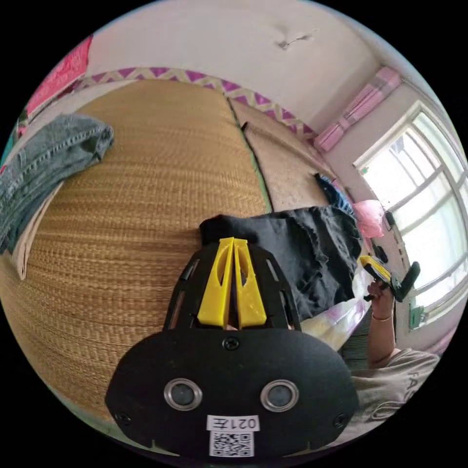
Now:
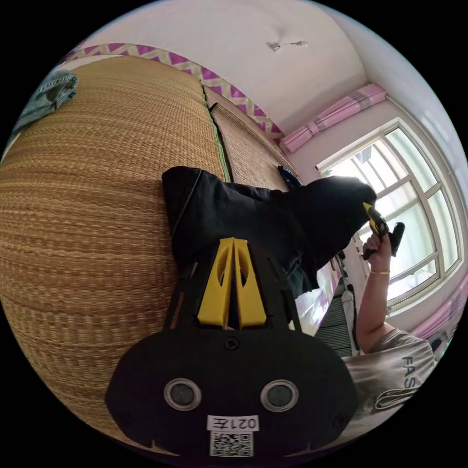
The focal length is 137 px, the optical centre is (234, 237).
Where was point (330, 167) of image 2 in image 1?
[367, 163]
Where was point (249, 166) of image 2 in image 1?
[287, 186]
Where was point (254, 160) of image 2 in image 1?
[290, 177]
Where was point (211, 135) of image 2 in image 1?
[250, 164]
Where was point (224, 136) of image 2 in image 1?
[260, 159]
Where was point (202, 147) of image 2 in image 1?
[244, 183]
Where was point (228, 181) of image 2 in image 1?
[269, 211]
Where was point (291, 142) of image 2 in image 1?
[325, 140]
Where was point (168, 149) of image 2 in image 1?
[219, 194]
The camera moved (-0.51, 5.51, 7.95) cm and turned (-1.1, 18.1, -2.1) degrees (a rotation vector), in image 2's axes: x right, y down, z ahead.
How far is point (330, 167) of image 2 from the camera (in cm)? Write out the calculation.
Match in image 1: (367, 163)
Lens distortion: too large to triangulate
Depth ≈ 160.7 cm
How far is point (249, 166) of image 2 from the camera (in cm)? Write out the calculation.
Match in image 1: (287, 186)
Lens distortion: too large to triangulate
Depth ≈ 48.9 cm
